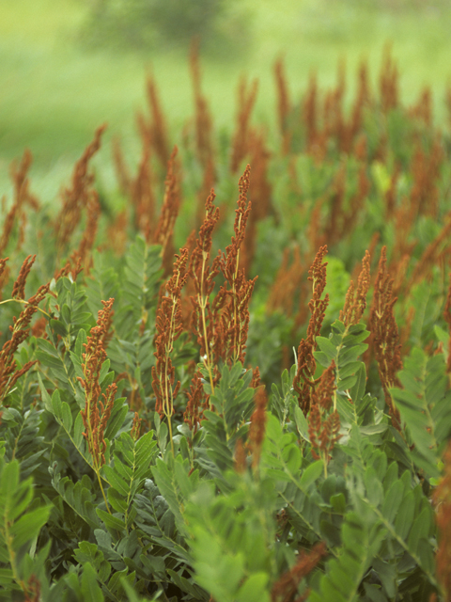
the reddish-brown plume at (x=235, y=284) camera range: 40.6 in
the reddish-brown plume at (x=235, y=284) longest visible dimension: 9.4 in
